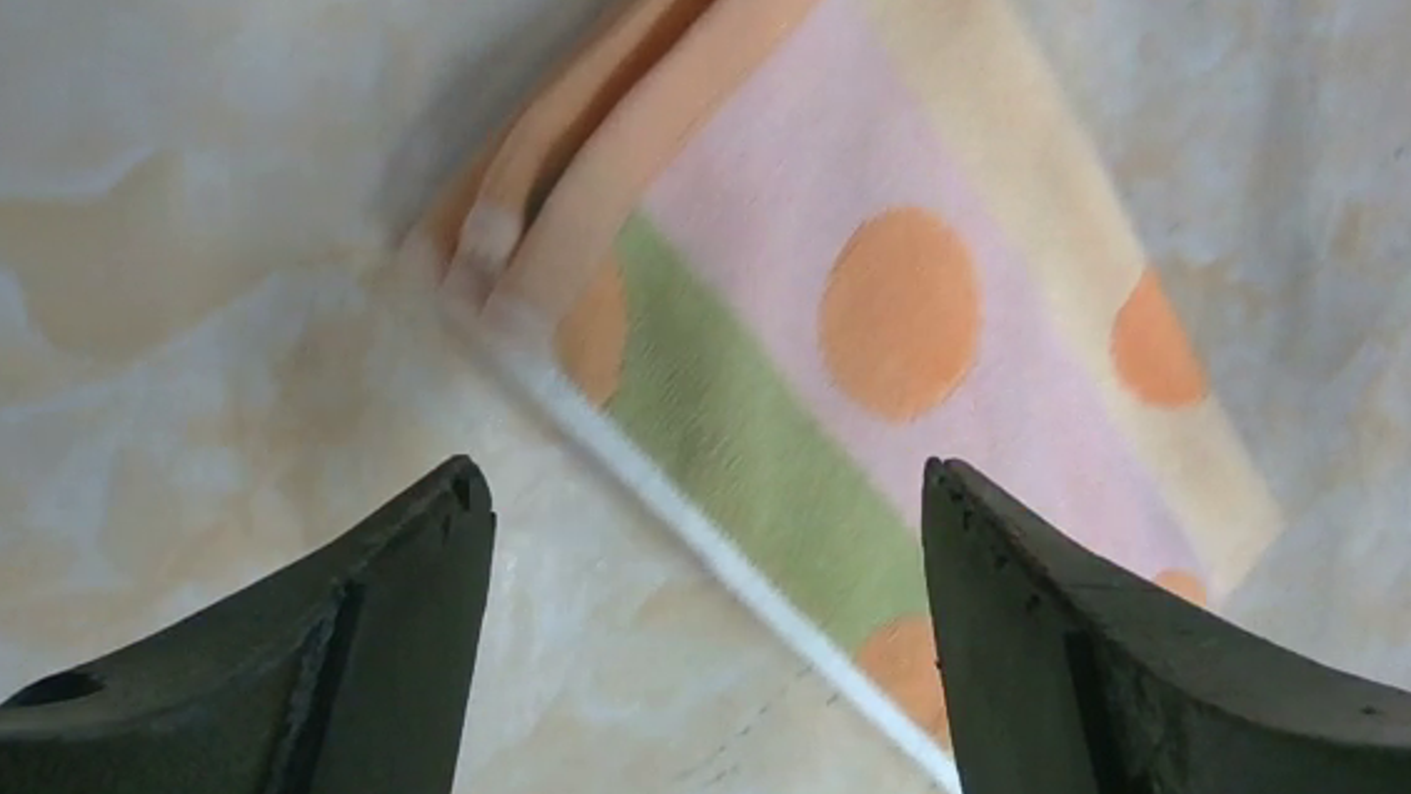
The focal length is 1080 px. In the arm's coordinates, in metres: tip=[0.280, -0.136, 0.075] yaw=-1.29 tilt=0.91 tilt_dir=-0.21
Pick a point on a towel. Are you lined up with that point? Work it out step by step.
Towel: pixel (777, 248)
Where the gripper would land if it went straight down: (569, 435)
Error right in the picture: about 0.043 m
Error up in the picture: about 0.032 m
Picture right, in the arm's axes = (cos(yaw), sin(yaw)) = (cos(-1.29), sin(-1.29)) = (0.277, -0.961)
Picture up, in the arm's axes = (-sin(yaw), cos(yaw)) = (0.961, 0.277)
Move = error right * picture right + error up * picture up = 0.043 * (0.277, -0.961) + 0.032 * (0.961, 0.277) = (0.043, -0.032) m
New position = tip + move = (0.280, -0.136) + (0.043, -0.032) = (0.323, -0.168) m
Length of the move = sqrt(0.043^2 + (-0.032)^2) = 0.054 m
Lined up (within 0.02 m)? 0.054 >= 0.02, so no
